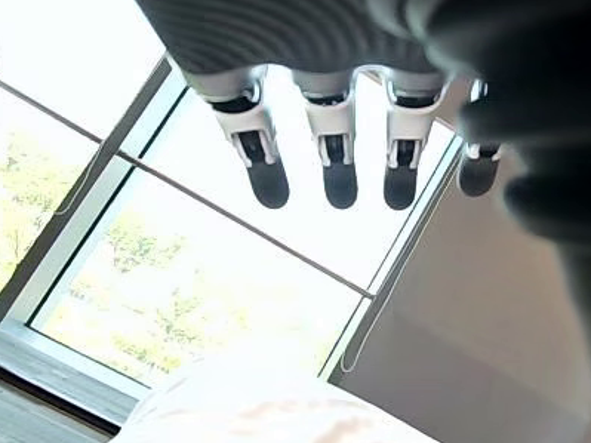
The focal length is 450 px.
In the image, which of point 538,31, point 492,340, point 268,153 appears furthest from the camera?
point 492,340

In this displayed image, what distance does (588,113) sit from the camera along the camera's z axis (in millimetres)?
52

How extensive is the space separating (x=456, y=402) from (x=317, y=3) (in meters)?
1.909

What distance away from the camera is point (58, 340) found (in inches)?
76.74

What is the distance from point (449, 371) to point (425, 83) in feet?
5.970

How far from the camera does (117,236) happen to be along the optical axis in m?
1.934

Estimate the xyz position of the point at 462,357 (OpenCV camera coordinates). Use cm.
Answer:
(67.3, 55.0, 170.4)

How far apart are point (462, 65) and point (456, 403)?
190.9 centimetres

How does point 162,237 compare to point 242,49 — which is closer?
point 242,49

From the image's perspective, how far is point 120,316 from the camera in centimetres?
194.7

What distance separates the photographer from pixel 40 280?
188.7cm

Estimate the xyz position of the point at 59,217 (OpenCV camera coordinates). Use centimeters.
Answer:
(-88.6, -1.0, 186.8)

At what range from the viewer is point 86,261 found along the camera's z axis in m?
1.939

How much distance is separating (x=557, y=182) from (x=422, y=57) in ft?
0.131

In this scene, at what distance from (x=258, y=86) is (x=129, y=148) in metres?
1.900

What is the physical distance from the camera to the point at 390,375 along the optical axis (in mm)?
1719

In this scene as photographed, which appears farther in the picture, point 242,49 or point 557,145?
point 242,49

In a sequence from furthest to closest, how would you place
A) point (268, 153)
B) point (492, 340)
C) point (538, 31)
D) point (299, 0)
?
1. point (492, 340)
2. point (268, 153)
3. point (299, 0)
4. point (538, 31)

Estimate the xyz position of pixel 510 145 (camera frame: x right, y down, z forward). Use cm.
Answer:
(3.3, -1.2, 6.6)

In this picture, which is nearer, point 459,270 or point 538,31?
point 538,31

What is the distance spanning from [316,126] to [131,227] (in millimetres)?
1903

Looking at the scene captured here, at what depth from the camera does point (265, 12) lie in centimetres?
7.8

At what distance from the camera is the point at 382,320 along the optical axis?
5.659ft
